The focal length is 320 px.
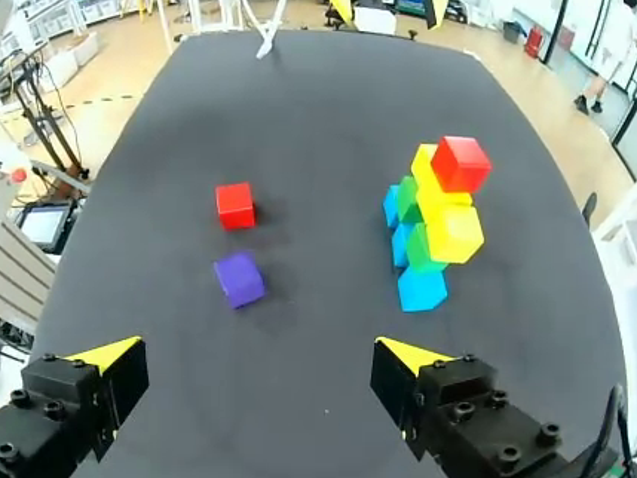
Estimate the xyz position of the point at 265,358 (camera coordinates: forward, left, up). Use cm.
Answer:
(22.5, 3.9, -9.1)

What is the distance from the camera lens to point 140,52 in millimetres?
2094

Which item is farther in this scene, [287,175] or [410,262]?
[287,175]

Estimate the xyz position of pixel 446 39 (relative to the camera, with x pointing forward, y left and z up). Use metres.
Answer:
(2.734, -1.490, 2.139)

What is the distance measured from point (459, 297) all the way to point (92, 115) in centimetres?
225.5

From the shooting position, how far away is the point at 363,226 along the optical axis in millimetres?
300

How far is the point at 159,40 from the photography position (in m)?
2.233

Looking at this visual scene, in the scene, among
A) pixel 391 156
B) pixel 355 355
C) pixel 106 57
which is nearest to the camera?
pixel 355 355

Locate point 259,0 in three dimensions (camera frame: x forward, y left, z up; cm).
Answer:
(300.1, 60.8, 293.5)

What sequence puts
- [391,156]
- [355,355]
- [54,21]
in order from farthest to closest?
[54,21] → [391,156] → [355,355]

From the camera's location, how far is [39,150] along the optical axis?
138.3 centimetres

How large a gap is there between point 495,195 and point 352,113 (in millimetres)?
215

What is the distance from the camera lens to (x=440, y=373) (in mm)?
71

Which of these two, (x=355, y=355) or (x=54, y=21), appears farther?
(x=54, y=21)

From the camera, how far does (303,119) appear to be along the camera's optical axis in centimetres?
38.4

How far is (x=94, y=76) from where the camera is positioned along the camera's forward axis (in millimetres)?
1891

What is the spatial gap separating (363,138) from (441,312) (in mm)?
225

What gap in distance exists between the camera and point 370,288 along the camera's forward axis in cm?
26.6

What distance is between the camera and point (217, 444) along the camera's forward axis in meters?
0.184

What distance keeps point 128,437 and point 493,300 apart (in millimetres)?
339

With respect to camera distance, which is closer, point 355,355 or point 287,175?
point 355,355

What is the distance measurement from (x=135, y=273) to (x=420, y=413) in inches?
10.35

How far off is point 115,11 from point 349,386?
4777mm
